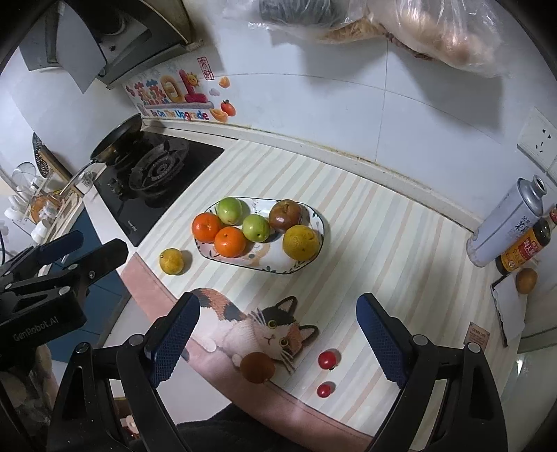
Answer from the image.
what depth is the brown ball @ (x=258, y=367) at
[A] 0.080m
[B] 0.548m
[C] 0.152m
[D] 0.288m

D

Now find how far the brown ball @ (x=258, y=367) is from point (x=374, y=237).
[A] 0.323m
[B] 0.609m

A

Between point (x=201, y=382) and point (x=242, y=96), which is further from where the shot was taken?
[A] point (x=242, y=96)
[B] point (x=201, y=382)

B

Say the depth of point (x=288, y=389).
[A] 0.557m
[B] 0.300m

B

Need depth of point (x=304, y=56) from the camera.
[A] 0.482m
[B] 0.302m

B

